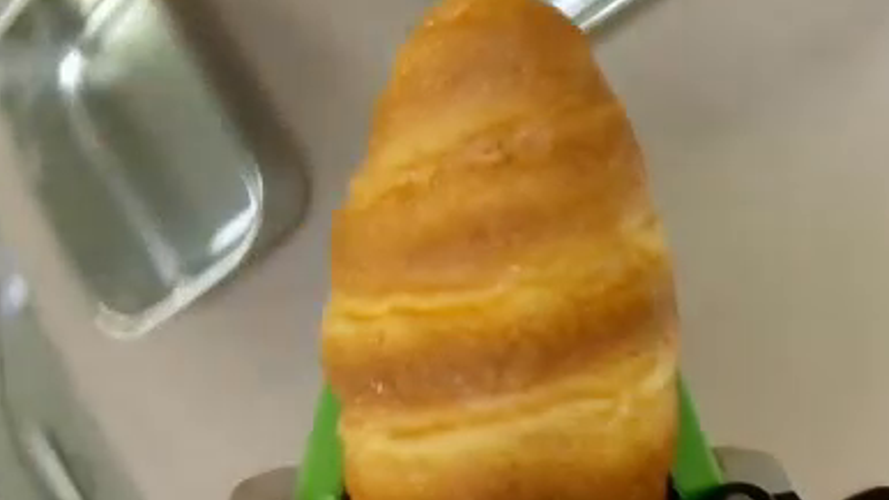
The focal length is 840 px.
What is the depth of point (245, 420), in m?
0.430
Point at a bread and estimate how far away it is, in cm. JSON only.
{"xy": [500, 316], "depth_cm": 10.7}
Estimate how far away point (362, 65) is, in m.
0.381
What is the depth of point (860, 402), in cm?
31.3
